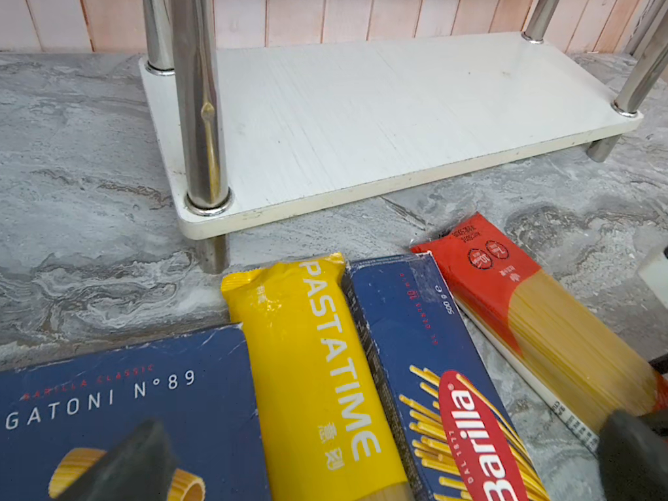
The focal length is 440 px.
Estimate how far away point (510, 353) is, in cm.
32.5
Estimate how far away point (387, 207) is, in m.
0.413
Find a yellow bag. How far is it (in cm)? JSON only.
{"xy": [318, 361], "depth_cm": 26.5}
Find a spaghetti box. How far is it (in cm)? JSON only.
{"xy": [421, 361], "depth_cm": 27.2}
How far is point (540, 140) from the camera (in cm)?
42.2
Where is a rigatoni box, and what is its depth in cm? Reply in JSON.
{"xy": [74, 415], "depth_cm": 19.2}
